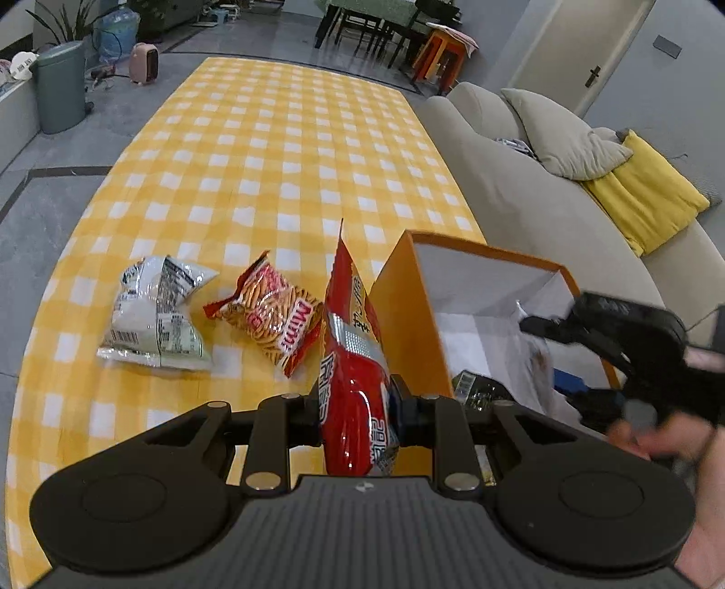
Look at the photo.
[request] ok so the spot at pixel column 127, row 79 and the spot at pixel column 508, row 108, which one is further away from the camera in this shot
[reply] The spot at pixel column 127, row 79 is further away.
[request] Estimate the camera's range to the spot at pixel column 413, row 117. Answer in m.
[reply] About 0.775m from the camera.
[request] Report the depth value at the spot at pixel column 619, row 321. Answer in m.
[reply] Its depth is about 0.151m.
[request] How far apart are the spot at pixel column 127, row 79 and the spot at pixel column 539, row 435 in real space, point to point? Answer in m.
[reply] Close to 2.334m.
